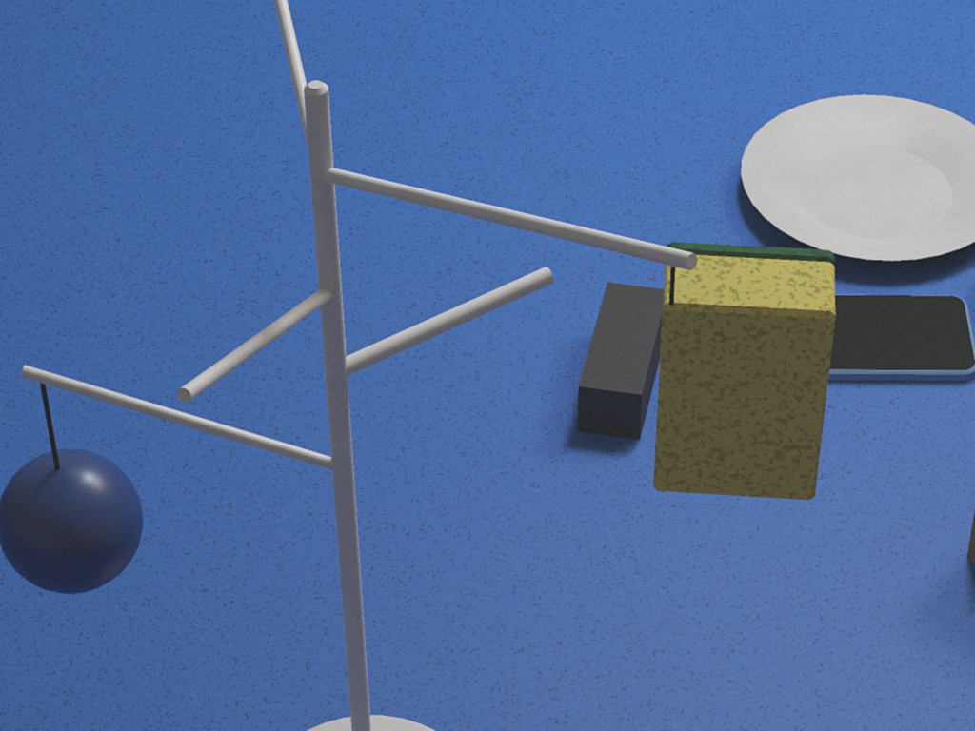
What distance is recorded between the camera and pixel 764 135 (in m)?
1.688

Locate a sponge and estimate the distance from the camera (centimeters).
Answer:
(745, 371), 91.9 centimeters

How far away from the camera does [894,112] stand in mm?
1710

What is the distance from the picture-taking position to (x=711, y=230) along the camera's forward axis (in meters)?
1.641

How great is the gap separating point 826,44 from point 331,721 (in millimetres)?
710

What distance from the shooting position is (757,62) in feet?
5.843

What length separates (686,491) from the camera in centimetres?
96.2

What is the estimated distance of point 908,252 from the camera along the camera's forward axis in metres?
1.597

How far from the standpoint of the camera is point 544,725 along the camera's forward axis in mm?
1332

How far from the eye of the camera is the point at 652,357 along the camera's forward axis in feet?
4.934

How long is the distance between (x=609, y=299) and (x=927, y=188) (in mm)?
262

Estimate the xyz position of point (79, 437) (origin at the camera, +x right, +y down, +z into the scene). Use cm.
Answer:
(-24.2, 4.3, 150.2)

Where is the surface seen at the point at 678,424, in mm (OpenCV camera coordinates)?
(71, 22, 939)

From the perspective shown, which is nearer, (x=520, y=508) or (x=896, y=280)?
(x=520, y=508)

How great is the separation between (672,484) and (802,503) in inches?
19.95

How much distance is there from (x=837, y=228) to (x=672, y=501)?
0.890ft

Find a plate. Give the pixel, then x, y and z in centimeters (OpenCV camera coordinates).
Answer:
(866, 176), at (25.1, -12.5, 167.5)

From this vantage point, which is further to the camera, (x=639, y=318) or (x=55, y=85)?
(x=55, y=85)

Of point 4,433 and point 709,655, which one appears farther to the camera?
point 4,433
